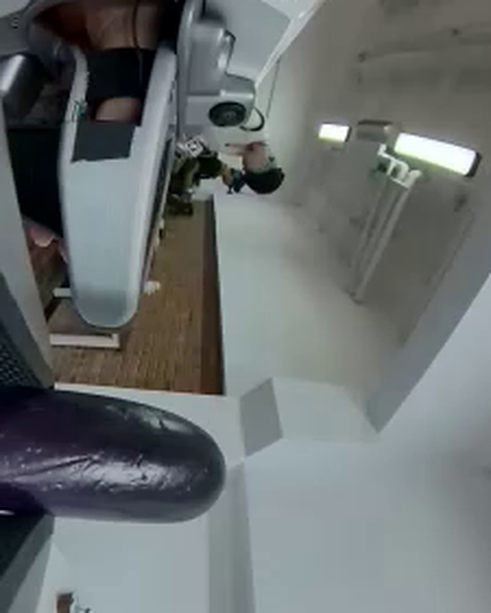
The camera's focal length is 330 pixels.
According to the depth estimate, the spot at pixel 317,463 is 1495 millimeters from the camera.
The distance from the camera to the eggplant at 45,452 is 81 millimeters.
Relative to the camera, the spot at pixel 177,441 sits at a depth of 107 millimeters.
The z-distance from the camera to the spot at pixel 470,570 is 1134 millimeters.
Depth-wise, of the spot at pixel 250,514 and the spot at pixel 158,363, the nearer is the spot at pixel 250,514.
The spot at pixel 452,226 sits 2897 millimeters from the camera.
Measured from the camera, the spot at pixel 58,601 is 705 millimeters away.
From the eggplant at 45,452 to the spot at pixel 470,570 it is 2005 millimeters.
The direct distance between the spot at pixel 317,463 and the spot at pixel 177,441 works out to 1607 millimeters.
